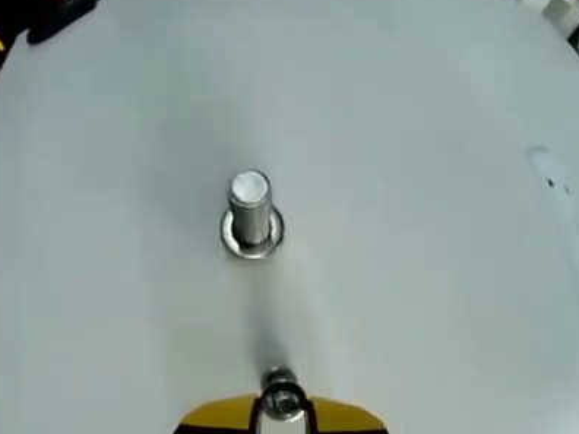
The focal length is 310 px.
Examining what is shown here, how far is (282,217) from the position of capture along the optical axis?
0.194 meters

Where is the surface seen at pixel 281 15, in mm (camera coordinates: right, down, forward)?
(-5, -219, 283)

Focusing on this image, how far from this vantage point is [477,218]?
0.684ft

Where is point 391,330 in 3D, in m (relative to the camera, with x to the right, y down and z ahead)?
(0.063, 0.067, 0.173)

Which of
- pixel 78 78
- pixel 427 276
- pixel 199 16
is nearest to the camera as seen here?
pixel 427 276

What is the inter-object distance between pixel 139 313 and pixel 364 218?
15.4cm

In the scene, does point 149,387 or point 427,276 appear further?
point 427,276

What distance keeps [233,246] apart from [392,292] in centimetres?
10.1

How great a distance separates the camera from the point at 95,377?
146 millimetres

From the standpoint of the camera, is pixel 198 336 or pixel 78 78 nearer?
pixel 198 336

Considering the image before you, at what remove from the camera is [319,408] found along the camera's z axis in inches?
3.48

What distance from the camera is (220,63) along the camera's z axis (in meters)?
0.246

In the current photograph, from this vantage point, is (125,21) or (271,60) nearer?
(271,60)

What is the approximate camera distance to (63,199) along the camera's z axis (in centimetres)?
18.9

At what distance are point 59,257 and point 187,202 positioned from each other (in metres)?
0.103

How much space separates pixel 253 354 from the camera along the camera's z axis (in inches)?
6.37

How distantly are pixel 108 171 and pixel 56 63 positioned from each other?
20.8cm

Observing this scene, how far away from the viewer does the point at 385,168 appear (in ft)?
0.706

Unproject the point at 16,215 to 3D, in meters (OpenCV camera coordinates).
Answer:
(-0.220, -0.012, 0.181)

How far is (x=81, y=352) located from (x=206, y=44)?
0.277 m

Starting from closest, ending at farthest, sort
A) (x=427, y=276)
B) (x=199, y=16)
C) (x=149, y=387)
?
(x=149, y=387), (x=427, y=276), (x=199, y=16)

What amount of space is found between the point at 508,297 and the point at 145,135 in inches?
11.79

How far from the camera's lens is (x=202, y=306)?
0.557 ft
